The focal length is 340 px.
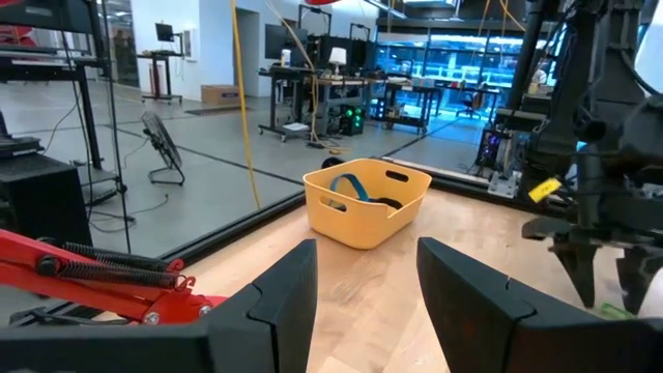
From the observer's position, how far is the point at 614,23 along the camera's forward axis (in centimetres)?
45.0

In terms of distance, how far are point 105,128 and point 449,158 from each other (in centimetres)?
387.3

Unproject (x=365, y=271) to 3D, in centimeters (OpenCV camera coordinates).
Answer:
(3.8, 10.2, 41.6)

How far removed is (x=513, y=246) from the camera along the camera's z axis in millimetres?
517

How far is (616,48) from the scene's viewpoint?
1.448 feet

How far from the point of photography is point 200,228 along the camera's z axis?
2.14 metres

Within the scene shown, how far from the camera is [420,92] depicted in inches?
187.38

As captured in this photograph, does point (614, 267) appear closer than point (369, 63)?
Yes

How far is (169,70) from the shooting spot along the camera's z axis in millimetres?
5468

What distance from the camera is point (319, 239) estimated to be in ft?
1.58

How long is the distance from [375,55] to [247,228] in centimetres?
477.4

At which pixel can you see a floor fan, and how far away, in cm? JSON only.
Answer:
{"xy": [164, 146], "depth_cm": 276.2}

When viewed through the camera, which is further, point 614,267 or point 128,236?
point 128,236

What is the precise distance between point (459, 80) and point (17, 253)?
5.02m

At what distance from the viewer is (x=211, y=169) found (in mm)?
3216

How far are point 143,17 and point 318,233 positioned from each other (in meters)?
6.07

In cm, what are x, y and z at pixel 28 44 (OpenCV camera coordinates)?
(-189.2, -90.1, 205.8)

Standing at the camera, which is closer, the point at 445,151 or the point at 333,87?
the point at 445,151
